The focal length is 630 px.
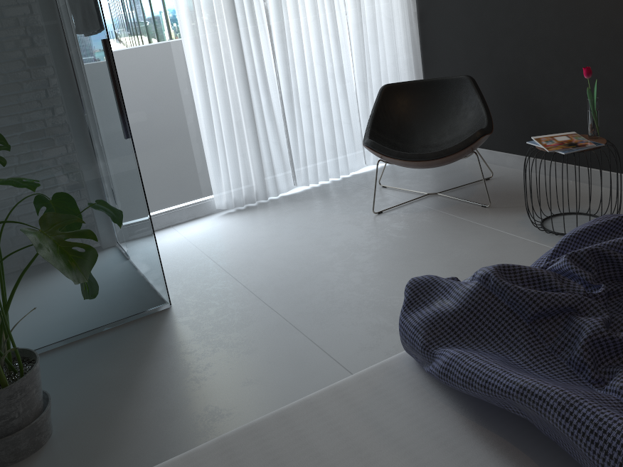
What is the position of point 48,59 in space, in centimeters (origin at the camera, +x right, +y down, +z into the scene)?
(-108, -71, 251)

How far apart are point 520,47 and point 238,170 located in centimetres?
199

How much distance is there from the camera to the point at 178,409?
225 centimetres

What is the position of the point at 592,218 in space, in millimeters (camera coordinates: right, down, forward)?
(1458, -79, 3282)

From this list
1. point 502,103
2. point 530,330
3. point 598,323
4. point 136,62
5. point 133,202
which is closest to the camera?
point 598,323

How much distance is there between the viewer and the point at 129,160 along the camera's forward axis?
9.09 ft

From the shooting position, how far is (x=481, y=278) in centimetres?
142

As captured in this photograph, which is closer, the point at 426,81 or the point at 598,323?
the point at 598,323

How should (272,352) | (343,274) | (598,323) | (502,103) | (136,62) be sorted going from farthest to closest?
(502,103)
(136,62)
(343,274)
(272,352)
(598,323)

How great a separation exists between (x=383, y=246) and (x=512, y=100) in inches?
60.1

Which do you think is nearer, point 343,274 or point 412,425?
point 412,425

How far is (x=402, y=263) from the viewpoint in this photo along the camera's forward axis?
3112 millimetres

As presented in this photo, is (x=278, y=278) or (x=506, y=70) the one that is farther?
(x=506, y=70)

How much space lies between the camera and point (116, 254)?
2850mm

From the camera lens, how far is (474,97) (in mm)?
3923

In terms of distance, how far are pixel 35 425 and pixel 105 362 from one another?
0.53m

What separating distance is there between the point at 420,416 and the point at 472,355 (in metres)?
0.18

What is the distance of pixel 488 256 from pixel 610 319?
5.79ft

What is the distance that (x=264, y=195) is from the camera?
4.38 m

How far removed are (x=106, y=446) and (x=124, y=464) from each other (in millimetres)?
132

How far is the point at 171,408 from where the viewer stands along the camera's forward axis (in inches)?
89.2

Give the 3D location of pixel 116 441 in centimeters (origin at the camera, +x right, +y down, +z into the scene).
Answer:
(-65, 69, 214)

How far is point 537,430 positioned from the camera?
4.12 feet
